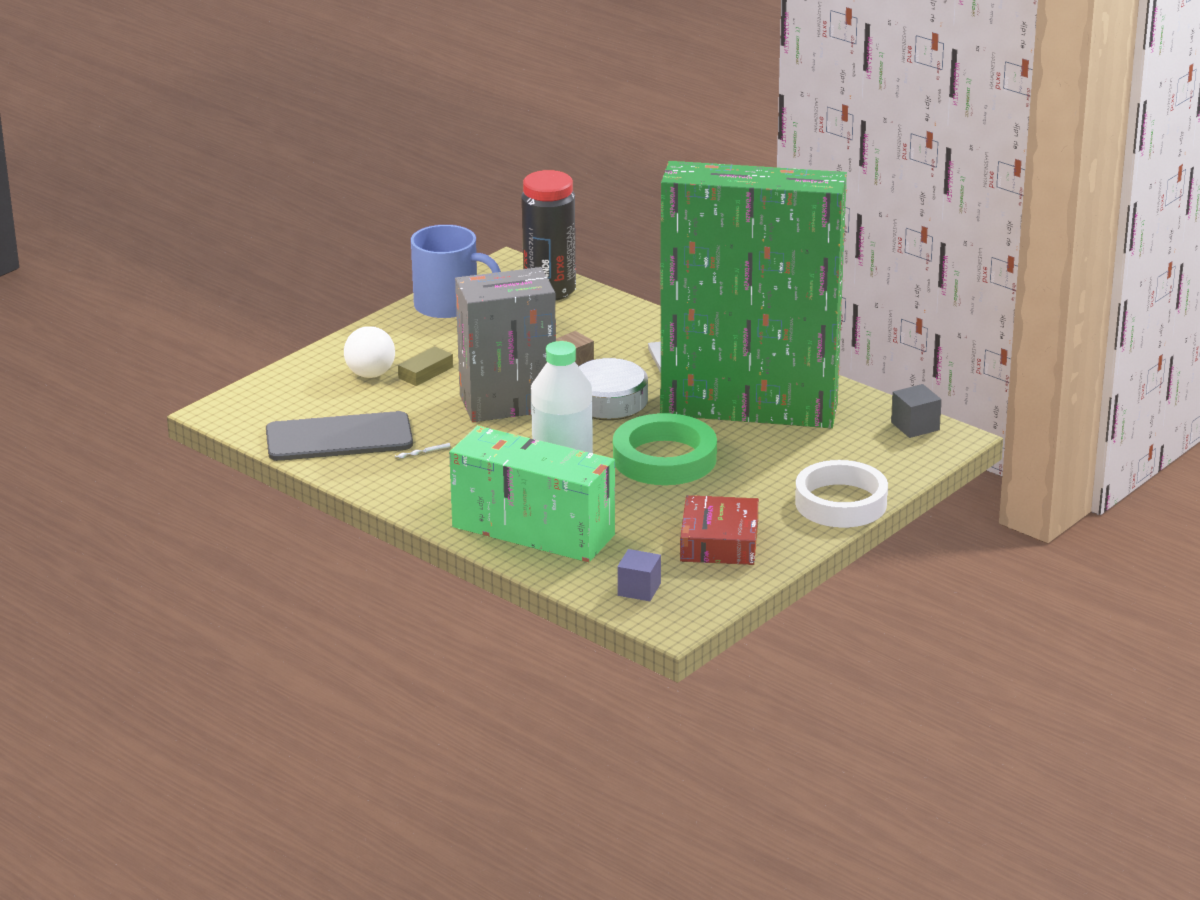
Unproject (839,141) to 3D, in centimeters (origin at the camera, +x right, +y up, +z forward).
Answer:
(37.2, 47.9, 434.9)

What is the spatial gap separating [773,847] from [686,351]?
86.8 centimetres

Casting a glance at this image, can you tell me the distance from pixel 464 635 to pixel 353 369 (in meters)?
0.988

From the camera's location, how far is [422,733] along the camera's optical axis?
3.825 m

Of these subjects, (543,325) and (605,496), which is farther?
(543,325)

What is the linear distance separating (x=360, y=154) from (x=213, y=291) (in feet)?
2.049

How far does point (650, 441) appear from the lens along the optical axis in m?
3.003

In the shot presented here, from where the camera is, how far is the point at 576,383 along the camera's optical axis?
287.2cm

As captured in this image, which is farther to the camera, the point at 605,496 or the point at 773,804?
the point at 773,804

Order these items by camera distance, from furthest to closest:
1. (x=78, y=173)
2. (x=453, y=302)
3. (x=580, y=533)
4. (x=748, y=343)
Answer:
(x=78, y=173) > (x=453, y=302) > (x=748, y=343) > (x=580, y=533)

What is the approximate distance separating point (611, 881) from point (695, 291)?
36.34 inches

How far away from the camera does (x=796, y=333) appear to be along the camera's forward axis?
2.974 metres

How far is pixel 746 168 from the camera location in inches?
115.74

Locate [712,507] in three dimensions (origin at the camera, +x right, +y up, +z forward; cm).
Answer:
(11.4, -5.8, 283.0)

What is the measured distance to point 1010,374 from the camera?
414.4 cm

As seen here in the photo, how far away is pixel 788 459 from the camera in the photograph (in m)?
2.970

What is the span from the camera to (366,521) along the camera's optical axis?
113.98 inches
